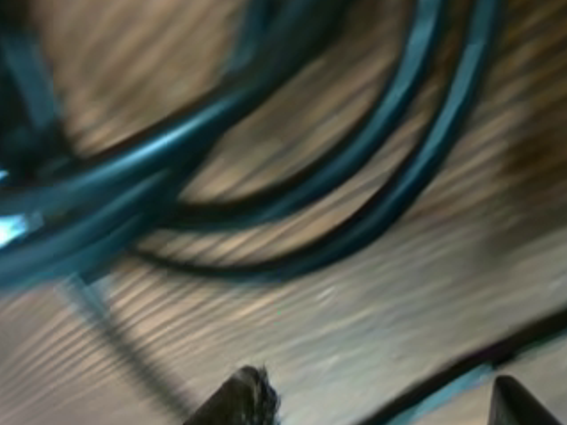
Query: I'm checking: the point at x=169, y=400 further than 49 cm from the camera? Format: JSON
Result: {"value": false}
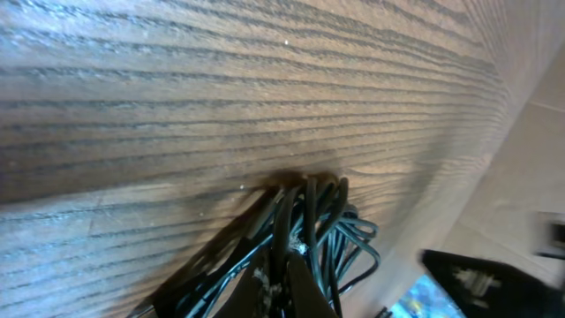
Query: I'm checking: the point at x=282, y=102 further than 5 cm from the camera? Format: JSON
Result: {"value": true}
